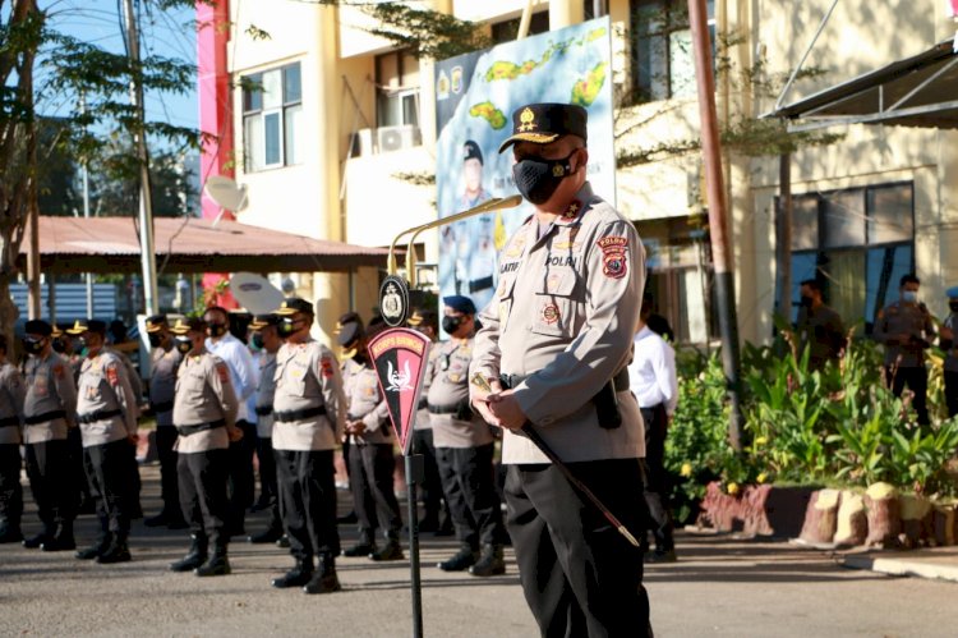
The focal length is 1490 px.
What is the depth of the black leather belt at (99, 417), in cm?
1159.4
